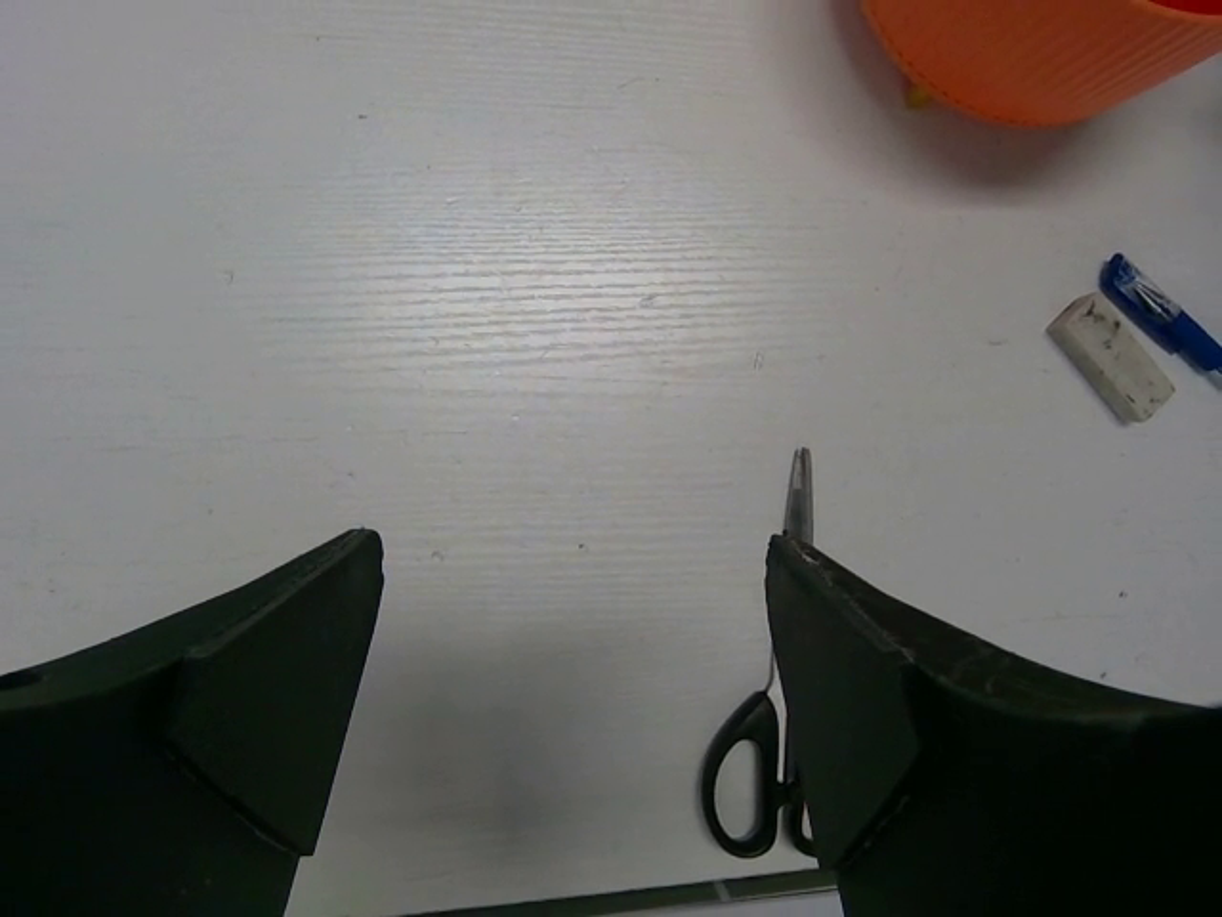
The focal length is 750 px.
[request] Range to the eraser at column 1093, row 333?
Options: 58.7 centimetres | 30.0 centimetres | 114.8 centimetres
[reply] 30.0 centimetres
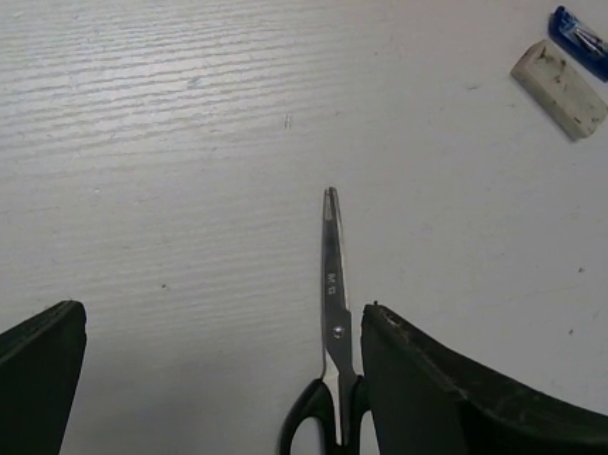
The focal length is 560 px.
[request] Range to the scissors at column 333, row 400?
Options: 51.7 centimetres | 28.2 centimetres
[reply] 28.2 centimetres
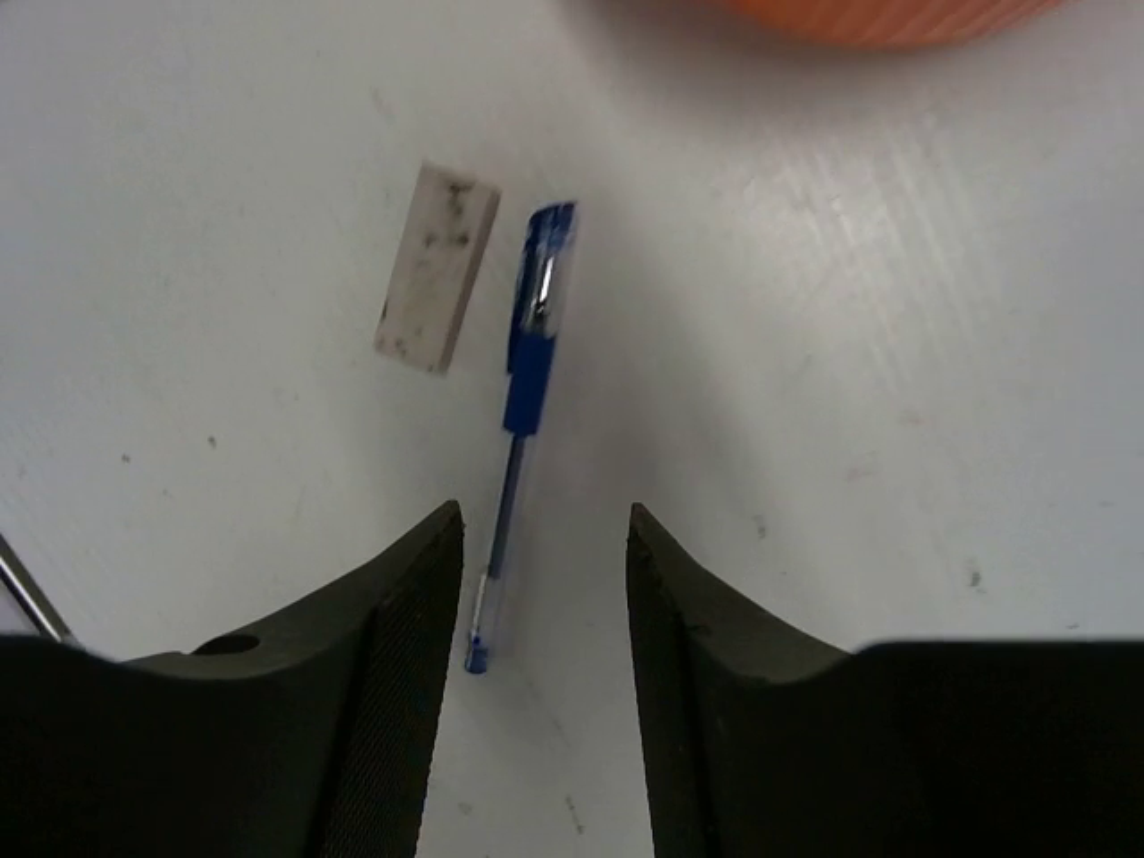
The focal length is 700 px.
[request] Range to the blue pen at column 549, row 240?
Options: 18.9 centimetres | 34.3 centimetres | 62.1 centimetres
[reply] 18.9 centimetres
